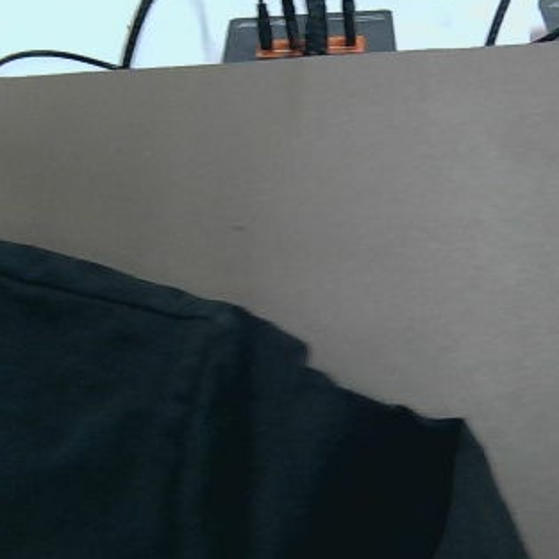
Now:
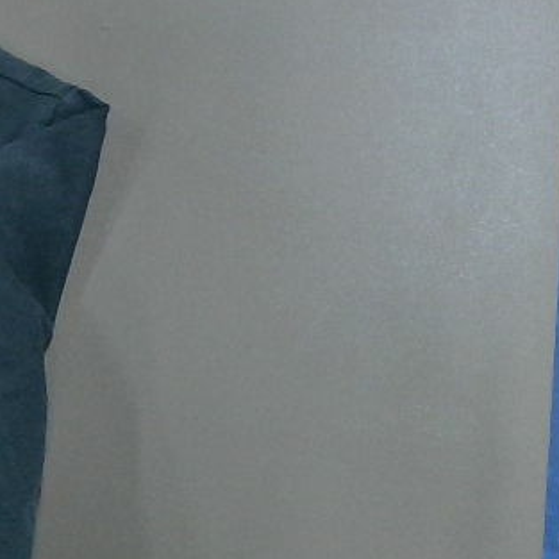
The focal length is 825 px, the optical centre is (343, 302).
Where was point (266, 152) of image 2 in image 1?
[472, 339]
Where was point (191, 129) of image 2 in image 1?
[373, 327]
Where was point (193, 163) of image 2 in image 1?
[386, 368]
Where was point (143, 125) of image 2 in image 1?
[314, 333]
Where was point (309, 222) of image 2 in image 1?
[550, 416]
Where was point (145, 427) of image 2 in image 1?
out of view
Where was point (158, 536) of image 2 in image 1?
out of view
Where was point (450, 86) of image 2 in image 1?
out of view
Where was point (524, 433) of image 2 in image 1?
out of view
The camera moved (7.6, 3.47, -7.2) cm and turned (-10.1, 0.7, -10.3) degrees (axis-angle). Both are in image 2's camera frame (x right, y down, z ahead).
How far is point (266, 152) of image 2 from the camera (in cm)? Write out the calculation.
In image 1: (472, 339)
Lens distortion: small
With the camera's turn undone = (472, 339) rotated by (10.1, -0.7, 10.3) degrees = (467, 216)
Parallax in x = 467 − 266 = 201 px
Pixels from centre = 467 − 343 = 124 px
Depth = (focal length × move right − pixels from centre × move ahead) / parallax = (825 × 7.6 − 124 × (-7.2)) / 201 = (6270 − (-892.8)) / 201 = 7162.8 / 201 = 35.6 cm
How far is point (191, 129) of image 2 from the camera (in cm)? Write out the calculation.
In image 1: (373, 327)
Lens distortion: small
With the camera's turn undone = (373, 327) rotated by (10.1, -0.7, 10.3) degrees = (371, 186)
Parallax in x = 371 − 191 = 180 px
Pixels from centre = 371 − 343 = 28 px
Depth = (focal length × move right − pixels from centre × move ahead) / parallax = (825 × 7.6 − 28 × (-7.2)) / 180 = (6270 − (-201.6)) / 180 = 6471.6 / 180 = 36.0 cm
